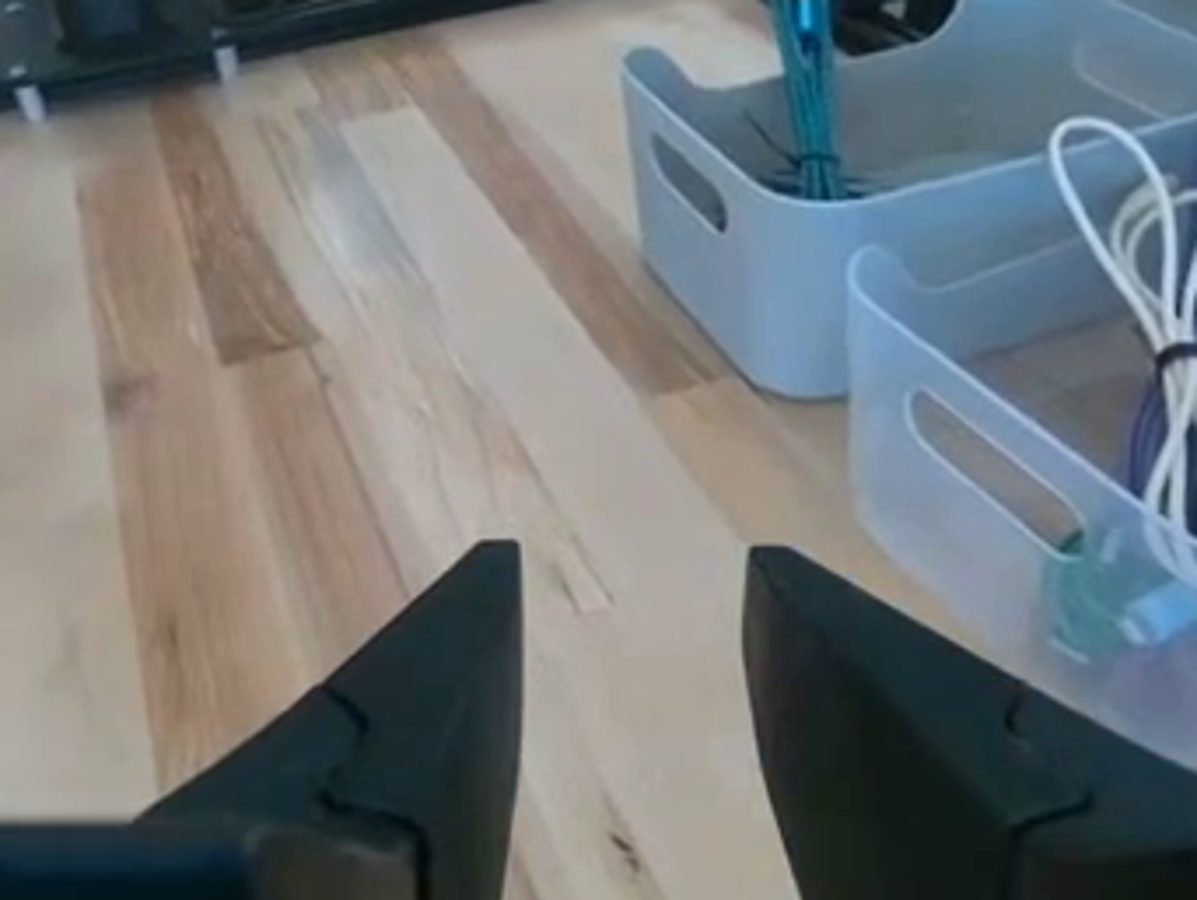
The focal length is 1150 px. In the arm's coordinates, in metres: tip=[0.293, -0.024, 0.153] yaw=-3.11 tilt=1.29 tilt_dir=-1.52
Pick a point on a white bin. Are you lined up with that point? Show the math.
White bin: pixel (1041, 54)
Where the gripper would land, going straight down: below the picture
Gap right in the picture ≈ 0.189 m
Gap up in the picture ≈ 0.375 m
Picture right, in the arm's axes = (cos(yaw), sin(yaw)) = (cos(-3.11), sin(-3.11)) = (-1.000, -0.032)
Picture up, in the arm's axes = (-sin(yaw), cos(yaw)) = (0.032, -1.000)
Move = gap right × picture right + gap up × picture up = 0.189 × (-1.000, -0.032) + 0.375 × (0.032, -1.000) = (-0.177, -0.381) m
Target = tip + move = (0.293, -0.024) + (-0.177, -0.381) = (0.116, -0.405) m
Length of the move = √((-0.177)² + (-0.381)²) = 0.420 m
Lined up (within 0.02 m)? 0.420 ≥ 0.02, so no
